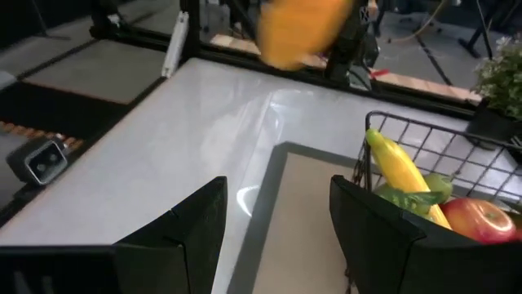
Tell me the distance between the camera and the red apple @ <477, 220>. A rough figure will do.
27 cm.
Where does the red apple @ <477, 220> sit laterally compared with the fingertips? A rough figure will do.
21 cm right.
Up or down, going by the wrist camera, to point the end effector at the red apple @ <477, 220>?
Down.
